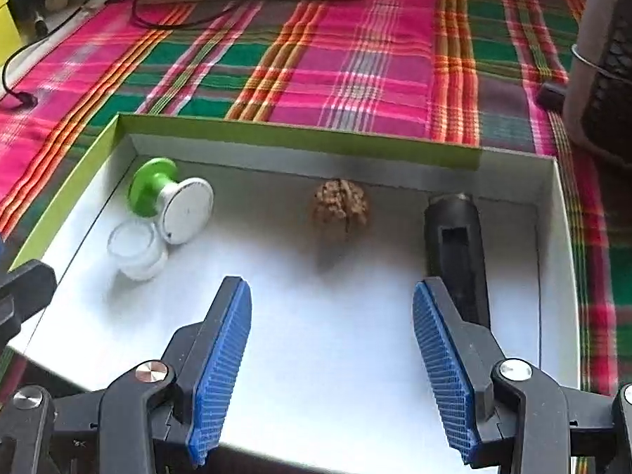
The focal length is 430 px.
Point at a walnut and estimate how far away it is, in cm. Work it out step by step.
Location: (340, 200)
Edge pixels: (315, 192), (368, 218)
Size in pixels = sqrt((368 - 315)**2 + (218 - 192)**2) = 59 px
Actual size ~ 2.7 cm
Depth = focal length * actual size / size in pixels = 430 * 2.7 / 59 = 19.7 cm
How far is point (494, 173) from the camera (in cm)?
20.0
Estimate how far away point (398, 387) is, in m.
0.158
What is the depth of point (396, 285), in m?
0.189
